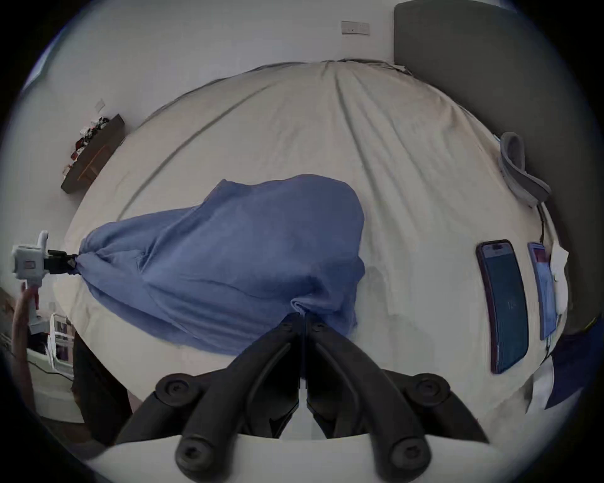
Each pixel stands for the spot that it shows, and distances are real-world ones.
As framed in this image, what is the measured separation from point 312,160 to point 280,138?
3.62 inches

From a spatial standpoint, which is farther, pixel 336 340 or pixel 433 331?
pixel 433 331

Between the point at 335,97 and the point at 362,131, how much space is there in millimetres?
189

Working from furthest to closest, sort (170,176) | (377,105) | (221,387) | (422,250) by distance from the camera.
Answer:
(377,105) > (170,176) > (422,250) > (221,387)

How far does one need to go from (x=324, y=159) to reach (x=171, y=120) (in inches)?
30.38

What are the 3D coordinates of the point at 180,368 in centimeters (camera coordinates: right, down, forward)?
(-14.1, 14.7, 14.1)

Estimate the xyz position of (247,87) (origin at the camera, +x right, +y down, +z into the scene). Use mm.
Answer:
(-211, -600, 505)

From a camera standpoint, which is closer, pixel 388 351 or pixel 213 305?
pixel 388 351

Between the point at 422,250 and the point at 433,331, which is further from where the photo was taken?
the point at 422,250

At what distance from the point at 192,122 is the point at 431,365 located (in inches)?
28.93

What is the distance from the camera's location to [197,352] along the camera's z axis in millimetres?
149

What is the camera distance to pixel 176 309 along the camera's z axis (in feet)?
0.499

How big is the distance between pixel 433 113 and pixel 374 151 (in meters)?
0.304

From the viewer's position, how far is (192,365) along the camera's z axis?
14.2cm

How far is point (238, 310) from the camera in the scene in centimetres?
14.4

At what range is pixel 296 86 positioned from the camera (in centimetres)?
42.9

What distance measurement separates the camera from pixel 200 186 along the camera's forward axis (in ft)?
0.800

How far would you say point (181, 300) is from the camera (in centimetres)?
15.3

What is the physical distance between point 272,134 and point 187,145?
23.0cm

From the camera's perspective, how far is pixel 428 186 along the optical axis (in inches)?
7.54

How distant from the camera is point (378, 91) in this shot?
1.186 feet

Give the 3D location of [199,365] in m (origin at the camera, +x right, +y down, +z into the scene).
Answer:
(-0.110, 0.133, 0.142)

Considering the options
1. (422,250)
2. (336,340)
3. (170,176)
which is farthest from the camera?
(170,176)
